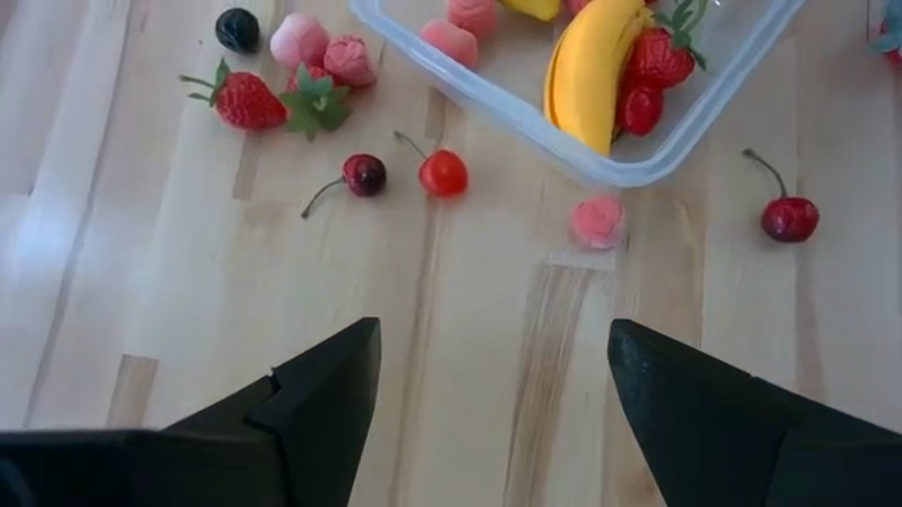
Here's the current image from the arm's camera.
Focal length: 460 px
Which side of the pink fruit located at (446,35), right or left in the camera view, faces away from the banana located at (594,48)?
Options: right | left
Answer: left
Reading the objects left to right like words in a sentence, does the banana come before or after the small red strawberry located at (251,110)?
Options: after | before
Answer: after
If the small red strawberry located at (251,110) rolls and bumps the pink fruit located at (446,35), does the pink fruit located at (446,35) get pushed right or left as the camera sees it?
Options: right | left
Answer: right
